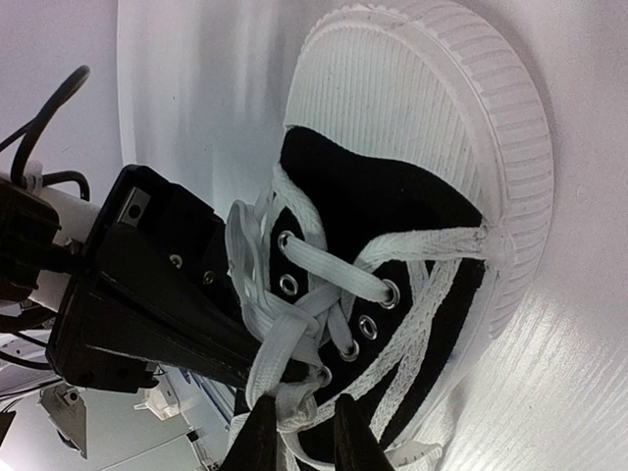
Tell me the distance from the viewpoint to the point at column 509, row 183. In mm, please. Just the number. 68
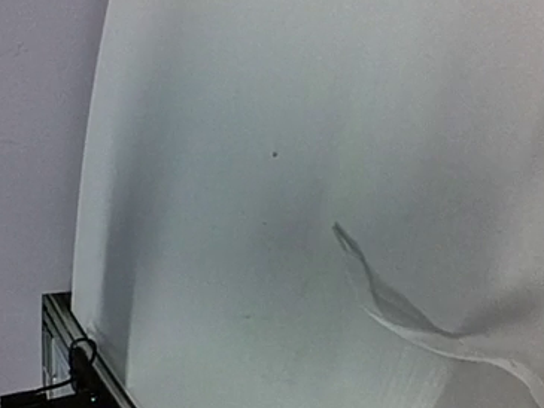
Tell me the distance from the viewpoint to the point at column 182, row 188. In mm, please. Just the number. 423
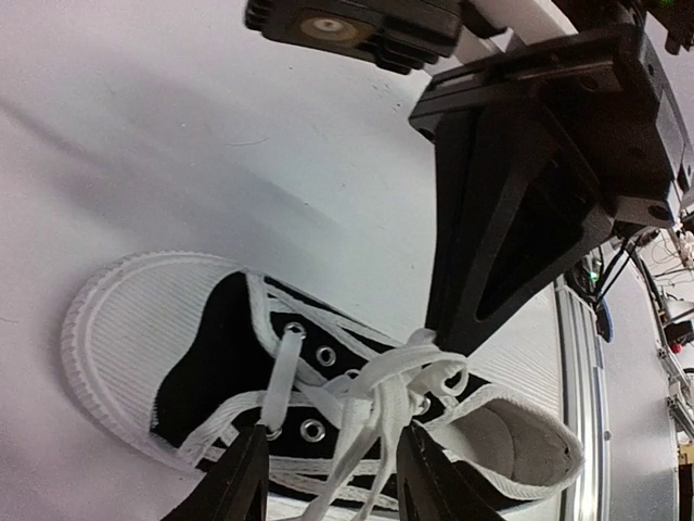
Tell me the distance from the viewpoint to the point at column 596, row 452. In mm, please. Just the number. 283
